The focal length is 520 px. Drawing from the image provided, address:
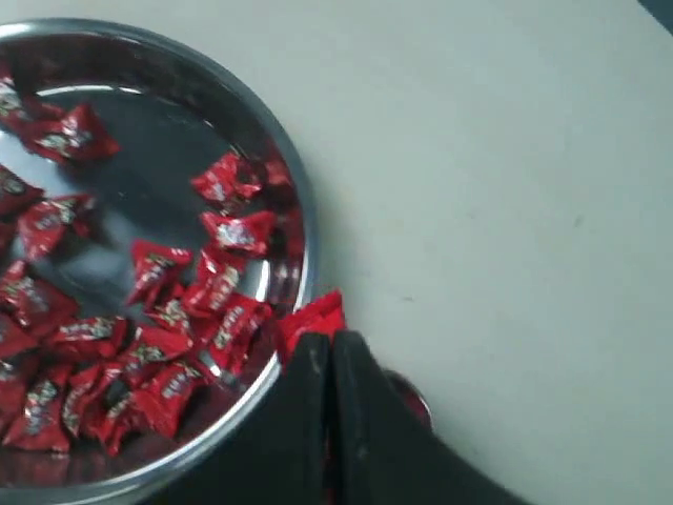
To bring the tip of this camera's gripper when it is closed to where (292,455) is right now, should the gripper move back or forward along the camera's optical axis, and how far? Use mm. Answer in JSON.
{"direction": "back", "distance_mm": 51}

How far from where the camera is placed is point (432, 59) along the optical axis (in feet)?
1.148

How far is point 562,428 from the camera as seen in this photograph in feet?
1.125

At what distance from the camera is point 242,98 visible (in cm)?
27.3

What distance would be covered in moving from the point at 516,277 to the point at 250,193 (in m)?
0.185

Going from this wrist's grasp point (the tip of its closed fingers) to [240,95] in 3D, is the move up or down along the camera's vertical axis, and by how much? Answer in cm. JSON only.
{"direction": "up", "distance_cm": 10.3}

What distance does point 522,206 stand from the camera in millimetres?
354

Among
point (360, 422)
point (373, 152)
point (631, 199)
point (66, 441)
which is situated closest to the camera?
point (360, 422)

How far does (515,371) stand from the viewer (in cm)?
33.8

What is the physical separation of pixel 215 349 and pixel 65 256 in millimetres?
93

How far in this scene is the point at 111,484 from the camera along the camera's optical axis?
23.7cm

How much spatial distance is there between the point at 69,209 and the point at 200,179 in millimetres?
66

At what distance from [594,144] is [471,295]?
14.7 centimetres

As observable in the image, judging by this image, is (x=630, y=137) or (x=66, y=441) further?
(x=630, y=137)

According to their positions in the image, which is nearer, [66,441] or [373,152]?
[66,441]

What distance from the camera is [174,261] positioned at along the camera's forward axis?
0.903 feet

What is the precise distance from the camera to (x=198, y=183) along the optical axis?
288 mm

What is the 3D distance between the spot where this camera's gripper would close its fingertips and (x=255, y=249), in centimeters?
17.0

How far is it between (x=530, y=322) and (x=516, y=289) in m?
0.023

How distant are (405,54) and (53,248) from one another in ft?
0.794

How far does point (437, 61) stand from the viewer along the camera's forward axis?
0.351 meters

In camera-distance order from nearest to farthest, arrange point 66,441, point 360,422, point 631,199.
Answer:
point 360,422
point 66,441
point 631,199

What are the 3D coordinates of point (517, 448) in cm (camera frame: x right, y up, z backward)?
(11.7, -13.9, -33.3)

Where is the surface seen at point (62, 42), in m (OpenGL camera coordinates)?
(-0.135, 0.093, -0.260)

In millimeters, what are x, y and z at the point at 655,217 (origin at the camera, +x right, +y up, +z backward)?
(234, 9, -381)

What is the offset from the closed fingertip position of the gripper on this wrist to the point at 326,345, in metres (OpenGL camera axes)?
(-0.001, 0.008, 0.013)

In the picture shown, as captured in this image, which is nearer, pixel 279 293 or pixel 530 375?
pixel 279 293
